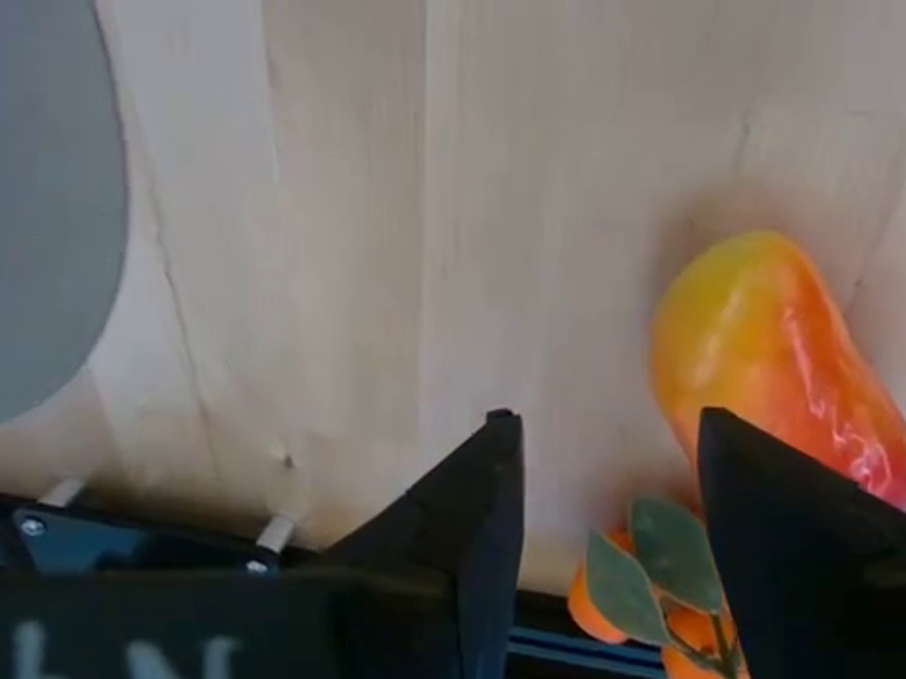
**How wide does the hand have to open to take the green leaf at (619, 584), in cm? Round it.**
2 centimetres

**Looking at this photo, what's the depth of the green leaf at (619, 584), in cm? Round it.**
23 centimetres

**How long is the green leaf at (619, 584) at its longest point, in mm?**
41 millimetres

